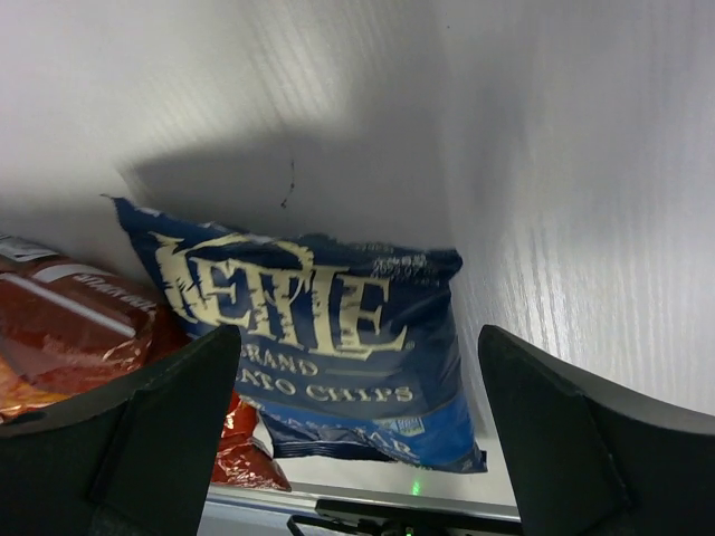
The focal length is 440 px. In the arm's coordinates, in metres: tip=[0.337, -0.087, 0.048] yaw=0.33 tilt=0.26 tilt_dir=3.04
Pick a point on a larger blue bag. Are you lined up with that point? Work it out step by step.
Larger blue bag: at (349, 369)
Spot straight below the gripper: (356, 329)
Offset right in the image ~ -0.002 m
Offset up in the image ~ -0.014 m
Image right, in the arm's axes = (cos(yaw), sin(yaw)) = (cos(0.33), sin(0.33)) = (0.946, 0.324)
Image up, in the arm's axes = (-sin(yaw), cos(yaw)) = (-0.324, 0.946)
Move = offset right * image right + offset up * image up = -0.002 * (0.946, 0.324) + (-0.014) * (-0.324, 0.946) = (0.003, -0.014) m
Target = tip + move = (0.337, -0.087) + (0.003, -0.014) = (0.340, -0.101) m
Length of the move = sqrt(0.003**2 + (-0.014)**2) = 0.014 m
Lined up (within 0.02 m)? 0.014 < 0.02, so yes
